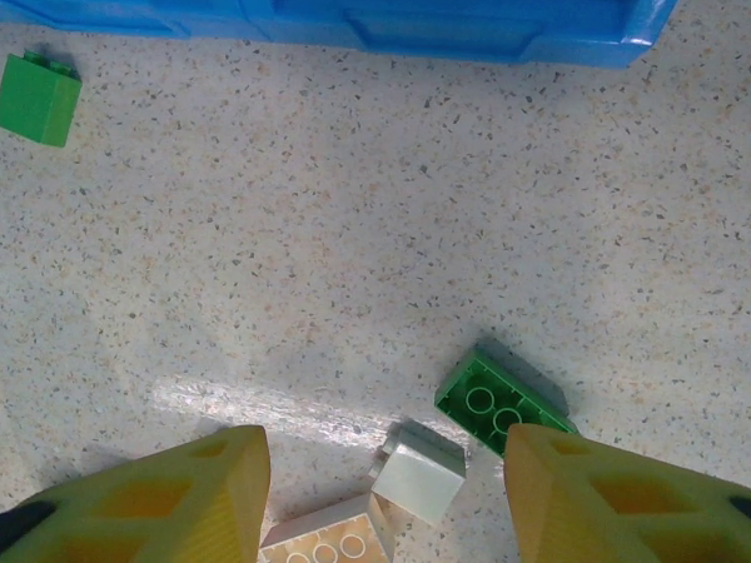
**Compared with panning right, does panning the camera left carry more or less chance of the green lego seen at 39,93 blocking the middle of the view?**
more

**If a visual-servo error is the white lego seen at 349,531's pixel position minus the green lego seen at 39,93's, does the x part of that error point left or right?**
right

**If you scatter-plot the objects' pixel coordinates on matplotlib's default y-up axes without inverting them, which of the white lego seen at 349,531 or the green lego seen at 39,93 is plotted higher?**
the white lego

